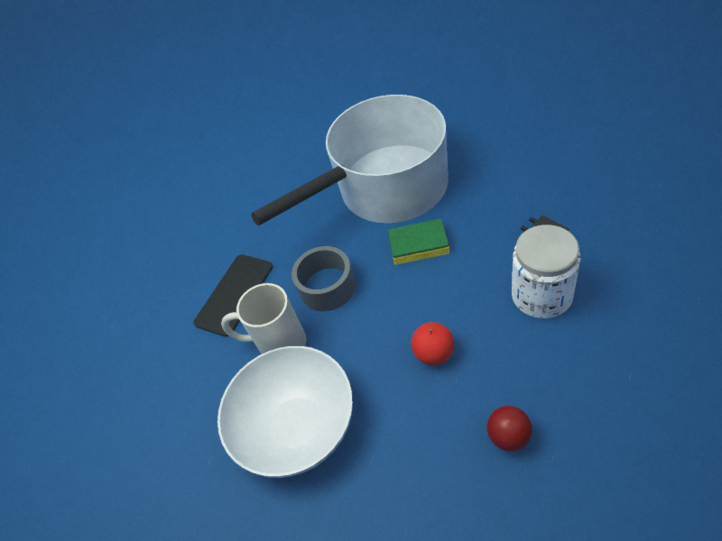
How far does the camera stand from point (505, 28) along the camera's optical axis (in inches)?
50.62

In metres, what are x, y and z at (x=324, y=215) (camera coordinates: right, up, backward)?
(-0.065, 0.097, -1.041)

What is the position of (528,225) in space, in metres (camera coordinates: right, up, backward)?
(0.269, 0.072, -0.947)

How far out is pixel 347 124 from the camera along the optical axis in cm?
104.1

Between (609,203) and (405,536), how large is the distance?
600 millimetres

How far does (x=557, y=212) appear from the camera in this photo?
95.3 centimetres

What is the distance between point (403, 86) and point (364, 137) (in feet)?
0.712

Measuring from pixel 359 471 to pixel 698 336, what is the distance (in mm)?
483

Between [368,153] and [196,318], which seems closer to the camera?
[196,318]

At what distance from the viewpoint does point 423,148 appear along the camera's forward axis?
1092mm

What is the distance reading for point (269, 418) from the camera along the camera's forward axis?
81.8 cm

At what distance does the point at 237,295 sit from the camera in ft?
3.138

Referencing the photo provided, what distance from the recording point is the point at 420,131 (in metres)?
1.064

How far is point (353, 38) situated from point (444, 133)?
0.556m

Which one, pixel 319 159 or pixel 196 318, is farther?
pixel 319 159

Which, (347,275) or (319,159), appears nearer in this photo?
(347,275)

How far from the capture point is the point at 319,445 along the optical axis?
2.557ft
